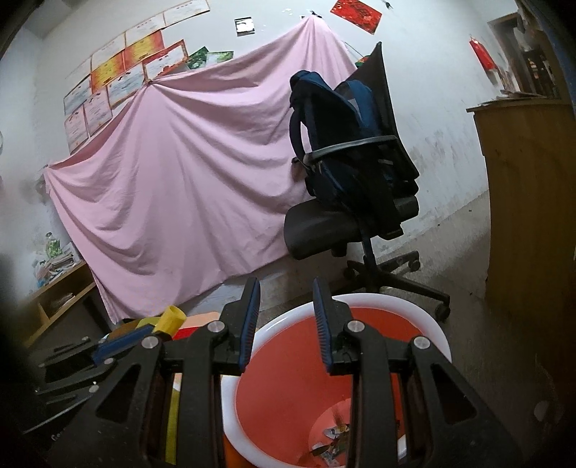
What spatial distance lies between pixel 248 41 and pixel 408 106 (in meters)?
1.029

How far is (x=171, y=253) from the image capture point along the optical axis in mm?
1030

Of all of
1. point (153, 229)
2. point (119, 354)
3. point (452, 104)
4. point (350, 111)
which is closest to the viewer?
point (119, 354)

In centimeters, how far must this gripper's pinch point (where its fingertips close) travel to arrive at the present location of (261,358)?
22.1

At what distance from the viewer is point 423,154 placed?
1.150 m

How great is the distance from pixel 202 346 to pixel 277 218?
1.014 m

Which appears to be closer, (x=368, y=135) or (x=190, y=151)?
(x=368, y=135)

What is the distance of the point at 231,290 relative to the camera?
1.151m

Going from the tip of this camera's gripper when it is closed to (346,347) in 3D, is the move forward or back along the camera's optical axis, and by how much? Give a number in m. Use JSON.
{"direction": "back", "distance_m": 0.058}

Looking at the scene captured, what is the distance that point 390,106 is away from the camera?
1.555ft

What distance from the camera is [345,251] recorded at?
79.4 centimetres

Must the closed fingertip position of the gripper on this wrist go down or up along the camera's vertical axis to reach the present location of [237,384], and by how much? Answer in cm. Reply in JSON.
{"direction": "down", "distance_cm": 16.6}

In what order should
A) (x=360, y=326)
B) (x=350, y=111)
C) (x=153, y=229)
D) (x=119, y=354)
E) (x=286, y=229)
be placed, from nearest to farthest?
(x=360, y=326) < (x=119, y=354) < (x=350, y=111) < (x=286, y=229) < (x=153, y=229)

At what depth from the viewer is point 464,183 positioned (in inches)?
49.24

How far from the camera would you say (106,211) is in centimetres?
89.3

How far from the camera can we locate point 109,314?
35.58 inches

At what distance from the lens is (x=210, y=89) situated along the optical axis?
0.897 m

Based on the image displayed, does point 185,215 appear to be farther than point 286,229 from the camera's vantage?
Yes

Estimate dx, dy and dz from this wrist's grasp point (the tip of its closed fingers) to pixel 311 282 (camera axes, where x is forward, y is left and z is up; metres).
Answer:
(1.071, -0.152, -0.260)

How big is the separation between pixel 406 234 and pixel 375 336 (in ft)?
4.544

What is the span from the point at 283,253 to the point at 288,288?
224 millimetres

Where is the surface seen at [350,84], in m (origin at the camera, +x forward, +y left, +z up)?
(0.546, -0.202, 0.442)

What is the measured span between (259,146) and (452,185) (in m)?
1.353

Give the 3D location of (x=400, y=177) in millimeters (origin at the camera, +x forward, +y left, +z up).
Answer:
(544, -324, 144)

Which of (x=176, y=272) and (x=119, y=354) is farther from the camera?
(x=176, y=272)

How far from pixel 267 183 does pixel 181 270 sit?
628 mm

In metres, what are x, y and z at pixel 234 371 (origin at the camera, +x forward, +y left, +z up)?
(0.064, 0.017, -0.050)
